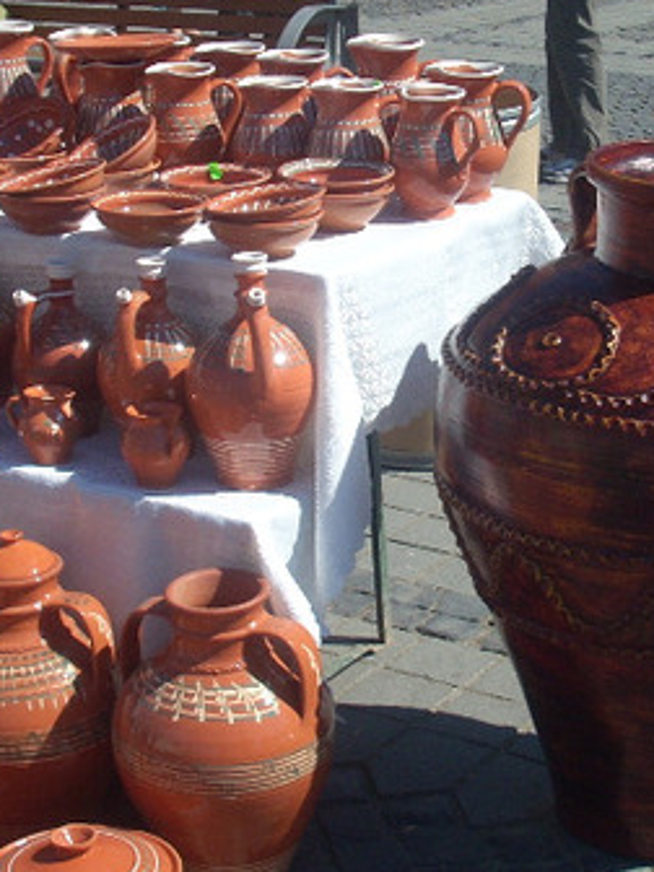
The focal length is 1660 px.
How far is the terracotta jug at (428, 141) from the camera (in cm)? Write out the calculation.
Edge pixels: (443, 83), (421, 220)
Physical size: about 29.3 cm
Apparent size = sqrt((443 - 421)^2 + (220 - 83)^2) = 139 px
Distance from the camera = focal length * physical size / apparent size = 1660 * 29.3 / 139 = 349.9 cm
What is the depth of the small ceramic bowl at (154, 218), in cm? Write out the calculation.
Edge pixels: (94, 213), (202, 213)
Physical size: about 21.1 cm
Apparent size = 202 - 94 = 108 px
Distance from the camera = focal length * physical size / apparent size = 1660 * 21.1 / 108 = 324.3 cm
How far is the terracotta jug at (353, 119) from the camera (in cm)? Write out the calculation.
Edge pixels: (347, 76), (347, 162)
Physical size: about 18.7 cm
Apparent size = 162 - 76 = 86 px
Distance from the camera = focal length * physical size / apparent size = 1660 * 18.7 / 86 = 361.0 cm
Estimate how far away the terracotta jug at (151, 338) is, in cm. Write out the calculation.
Edge pixels: (152, 256), (117, 420)
Physical size: about 31.3 cm
Apparent size = sqrt((152 - 117)^2 + (420 - 256)^2) = 168 px
Distance from the camera = focal length * physical size / apparent size = 1660 * 31.3 / 168 = 309.3 cm
